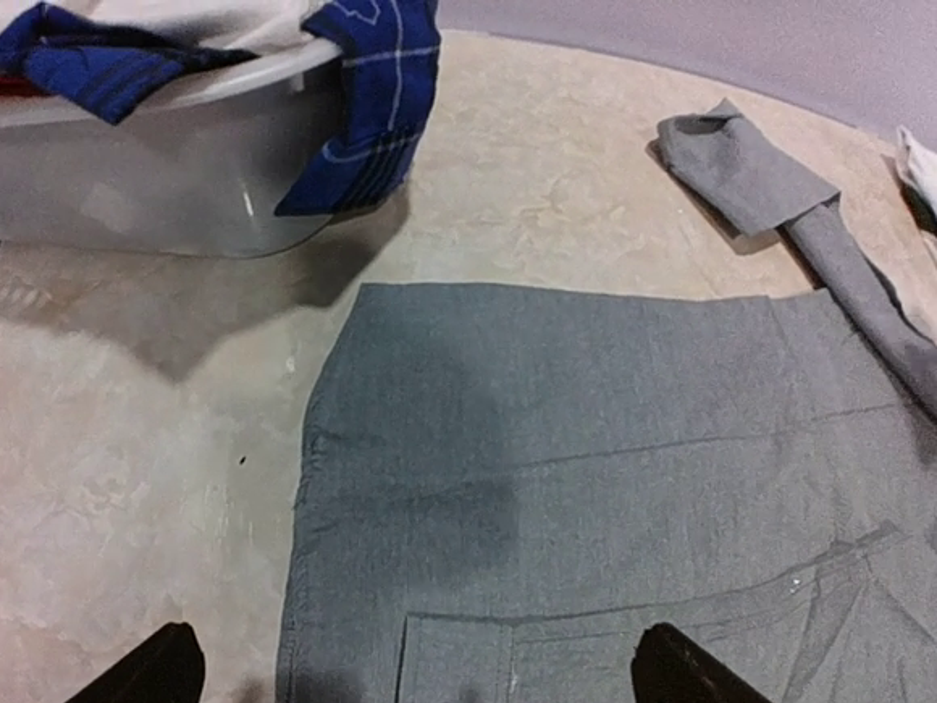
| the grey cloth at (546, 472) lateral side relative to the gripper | right |
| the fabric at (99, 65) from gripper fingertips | 190 millimetres |
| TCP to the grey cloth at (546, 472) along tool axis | 158 millimetres |
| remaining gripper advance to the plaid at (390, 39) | 176 millimetres |
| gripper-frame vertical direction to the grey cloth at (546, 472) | down |
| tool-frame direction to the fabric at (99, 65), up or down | up |
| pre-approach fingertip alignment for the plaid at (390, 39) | 12 millimetres to the left, 131 millimetres up |
